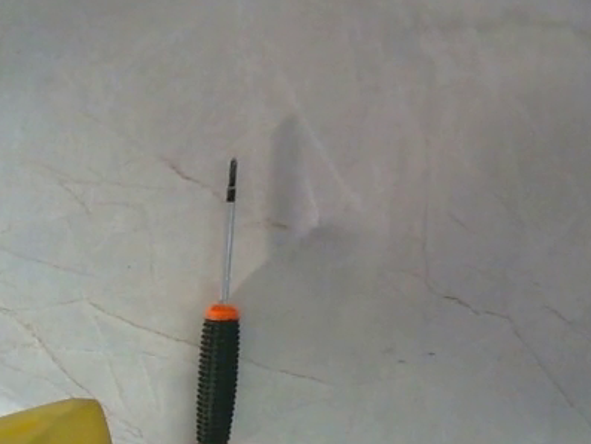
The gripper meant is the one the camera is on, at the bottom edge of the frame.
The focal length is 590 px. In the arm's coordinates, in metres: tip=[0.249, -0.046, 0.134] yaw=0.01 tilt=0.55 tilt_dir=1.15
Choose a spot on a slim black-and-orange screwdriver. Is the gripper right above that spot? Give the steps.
Slim black-and-orange screwdriver: at (215, 373)
Spot straight below the gripper: (292, 323)
Gap right in the image ~ -0.026 m
Gap up in the image ~ -0.014 m
Image right, in the arm's axes = (cos(yaw), sin(yaw)) = (cos(0.01), sin(0.01)) = (1.000, 0.010)
Image up, in the arm's axes = (-sin(yaw), cos(yaw)) = (-0.010, 1.000)
Move = gap right * image right + gap up * image up = -0.026 * (1.000, 0.010) + (-0.014) * (-0.010, 1.000) = (-0.026, -0.014) m
New position = tip + move = (0.249, -0.046) + (-0.026, -0.014) = (0.223, -0.060) m
Length of the move = sqrt((-0.026)**2 + (-0.014)**2) = 0.030 m
Lined up (within 0.02 m)? 0.030 >= 0.02, so no
